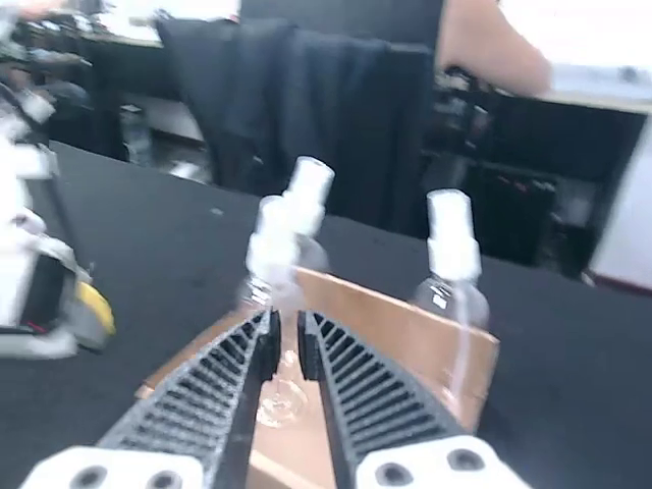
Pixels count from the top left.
depth from camera for the point at (94, 389)
Use inches. Just the number.
Answer: 11.9
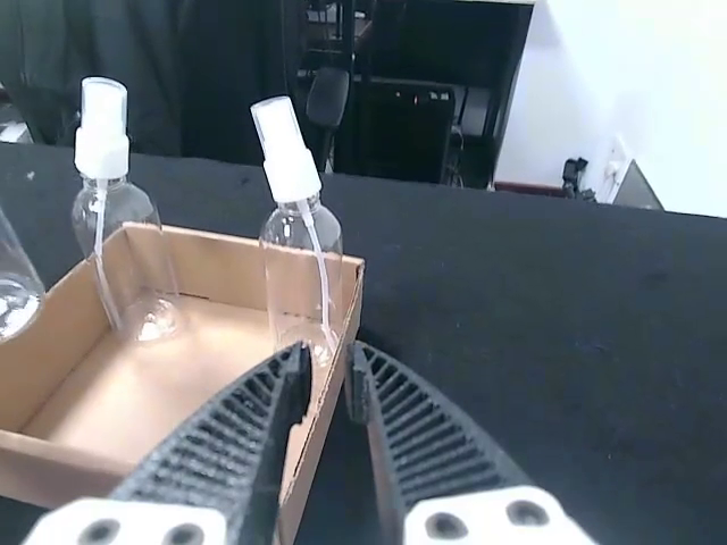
depth from camera for the point at (354, 252)
Use inches. Just the number.
Answer: 16.5
